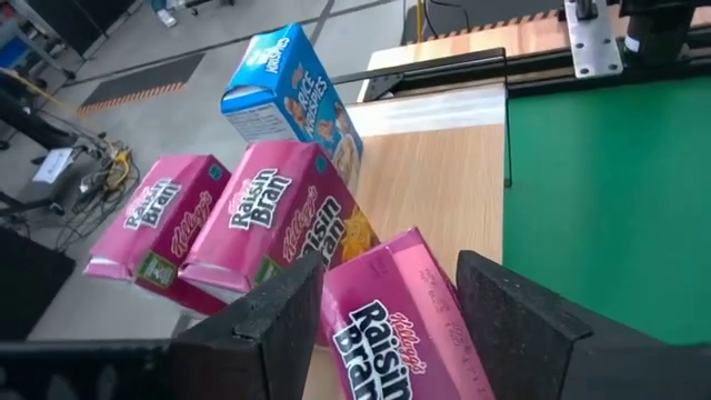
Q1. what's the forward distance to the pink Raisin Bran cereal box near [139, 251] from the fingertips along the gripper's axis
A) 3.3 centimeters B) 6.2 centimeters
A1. A)

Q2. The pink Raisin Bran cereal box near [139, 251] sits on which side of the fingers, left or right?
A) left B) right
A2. A)

